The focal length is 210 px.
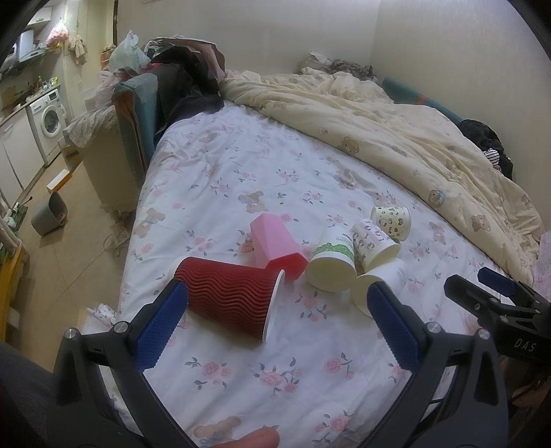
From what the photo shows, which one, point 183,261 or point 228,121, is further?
point 228,121

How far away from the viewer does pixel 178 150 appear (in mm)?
481

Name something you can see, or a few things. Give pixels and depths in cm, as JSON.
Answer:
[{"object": "red ribbed cup", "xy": [229, 300], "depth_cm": 20.1}, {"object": "floral sheet", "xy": [241, 179], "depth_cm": 44.9}]

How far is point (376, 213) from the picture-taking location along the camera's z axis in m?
0.366

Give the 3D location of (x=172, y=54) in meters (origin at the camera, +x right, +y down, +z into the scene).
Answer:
(-0.536, -0.856, 0.741)

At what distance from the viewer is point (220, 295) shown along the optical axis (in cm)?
20.4

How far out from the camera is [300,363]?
216 millimetres

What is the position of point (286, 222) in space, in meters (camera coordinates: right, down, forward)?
(0.017, 0.002, 0.382)

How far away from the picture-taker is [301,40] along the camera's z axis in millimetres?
1184

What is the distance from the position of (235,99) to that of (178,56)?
17.55 inches

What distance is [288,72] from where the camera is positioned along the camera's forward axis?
1351mm

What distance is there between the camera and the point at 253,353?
0.711 feet

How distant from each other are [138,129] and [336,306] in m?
0.566

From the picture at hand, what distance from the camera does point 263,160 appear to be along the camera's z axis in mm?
512

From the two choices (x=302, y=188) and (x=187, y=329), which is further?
(x=302, y=188)

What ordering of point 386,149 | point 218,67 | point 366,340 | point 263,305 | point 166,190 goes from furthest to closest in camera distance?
point 218,67
point 386,149
point 166,190
point 366,340
point 263,305

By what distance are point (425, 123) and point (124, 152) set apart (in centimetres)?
113.0

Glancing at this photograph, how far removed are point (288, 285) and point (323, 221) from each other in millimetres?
152
